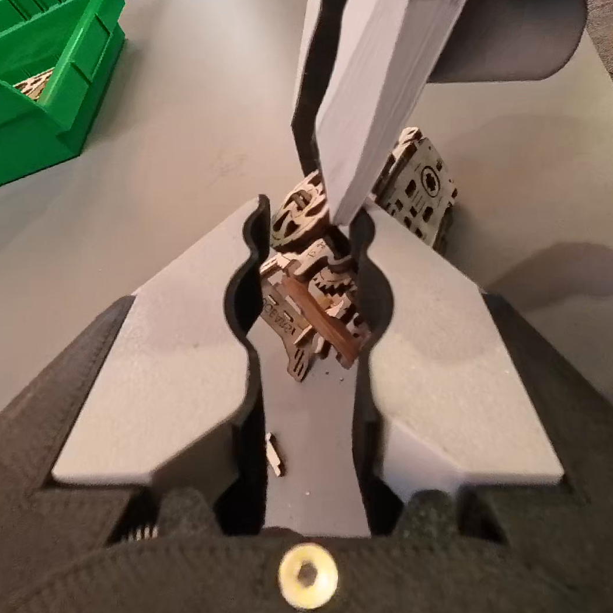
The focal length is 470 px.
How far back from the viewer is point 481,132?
0.744 ft

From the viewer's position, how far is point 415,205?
178 mm

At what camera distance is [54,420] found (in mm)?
73

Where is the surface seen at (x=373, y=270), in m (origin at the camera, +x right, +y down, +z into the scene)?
(0.015, -0.009, 0.101)

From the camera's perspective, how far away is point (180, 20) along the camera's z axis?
436mm

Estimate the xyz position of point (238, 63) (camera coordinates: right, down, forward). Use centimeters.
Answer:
(-5.3, -19.5, 35.2)

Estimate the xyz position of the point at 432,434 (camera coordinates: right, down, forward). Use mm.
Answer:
(18, 17, 70)

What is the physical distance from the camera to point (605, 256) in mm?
177

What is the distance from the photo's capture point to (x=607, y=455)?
0.067m

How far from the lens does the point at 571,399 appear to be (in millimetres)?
75

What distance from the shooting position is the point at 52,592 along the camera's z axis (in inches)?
2.06

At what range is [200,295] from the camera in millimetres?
95
